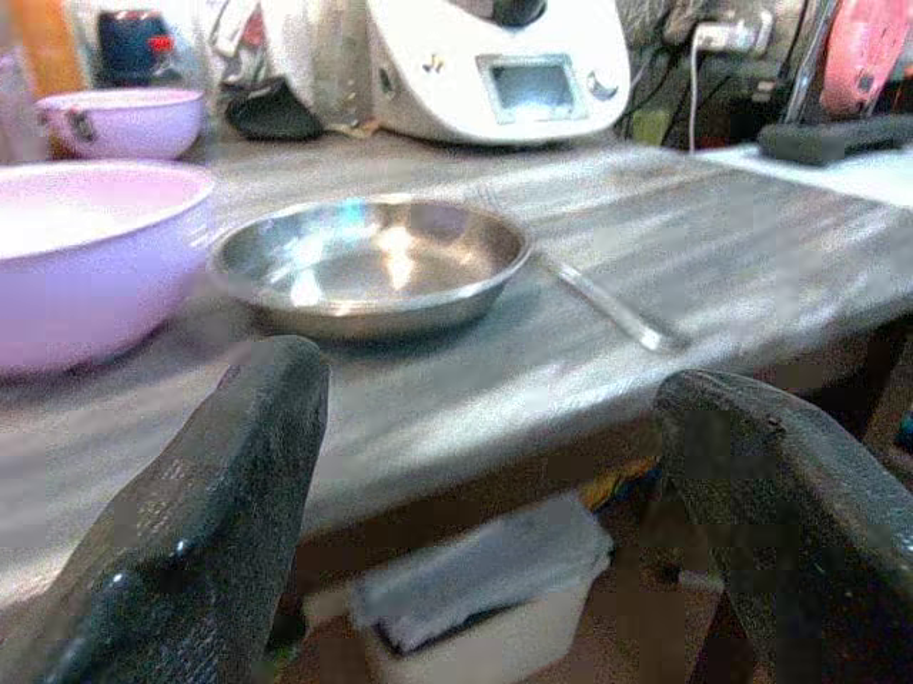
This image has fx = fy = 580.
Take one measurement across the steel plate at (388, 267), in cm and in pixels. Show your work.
True span ≈ 14.7 cm
Opposite edges: (212, 280), (528, 257)
Span in pixels = √((528 - 212)² + (280 - 257)²) = 317 px
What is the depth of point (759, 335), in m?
0.27
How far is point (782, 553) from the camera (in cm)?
7.0
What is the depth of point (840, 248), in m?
0.38
